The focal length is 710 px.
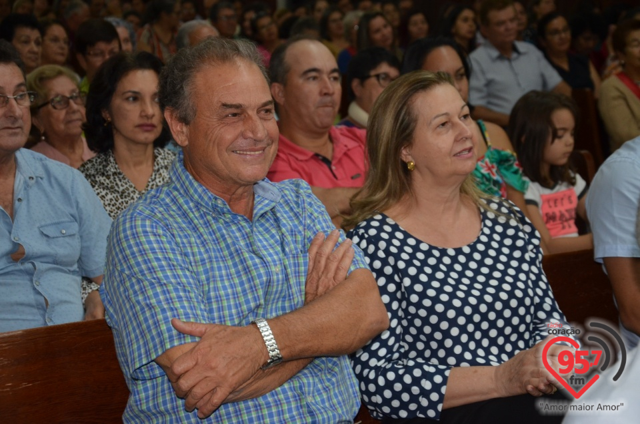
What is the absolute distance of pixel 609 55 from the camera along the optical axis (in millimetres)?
7250

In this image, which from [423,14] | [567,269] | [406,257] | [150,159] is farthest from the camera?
[423,14]

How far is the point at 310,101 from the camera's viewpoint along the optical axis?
312 cm

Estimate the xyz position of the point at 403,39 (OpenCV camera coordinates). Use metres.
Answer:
(1.06, -2.20, 9.02)

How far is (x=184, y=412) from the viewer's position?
1.54m

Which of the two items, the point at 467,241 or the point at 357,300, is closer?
the point at 357,300

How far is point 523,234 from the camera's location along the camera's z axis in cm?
215

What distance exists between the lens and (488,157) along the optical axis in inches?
119

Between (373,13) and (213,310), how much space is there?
5.08 metres

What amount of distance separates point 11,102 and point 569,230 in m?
2.43

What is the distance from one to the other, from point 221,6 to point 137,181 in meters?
4.47

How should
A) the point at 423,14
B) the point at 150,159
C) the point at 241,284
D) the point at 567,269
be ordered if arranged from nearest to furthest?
the point at 241,284 < the point at 567,269 < the point at 150,159 < the point at 423,14

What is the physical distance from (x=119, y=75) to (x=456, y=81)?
1.54 metres

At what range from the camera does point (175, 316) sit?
148cm

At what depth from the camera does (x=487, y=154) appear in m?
3.04

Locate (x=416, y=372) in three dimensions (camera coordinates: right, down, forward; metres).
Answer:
(0.25, 0.42, 1.84)

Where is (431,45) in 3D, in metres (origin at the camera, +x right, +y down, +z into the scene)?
(0.54, -0.80, 3.42)

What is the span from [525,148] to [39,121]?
7.49 ft

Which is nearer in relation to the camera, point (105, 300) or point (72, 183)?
point (105, 300)

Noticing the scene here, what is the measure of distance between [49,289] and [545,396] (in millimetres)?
1471

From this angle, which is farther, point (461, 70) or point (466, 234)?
point (461, 70)

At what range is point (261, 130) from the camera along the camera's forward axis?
174 centimetres

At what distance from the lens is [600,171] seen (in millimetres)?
2150
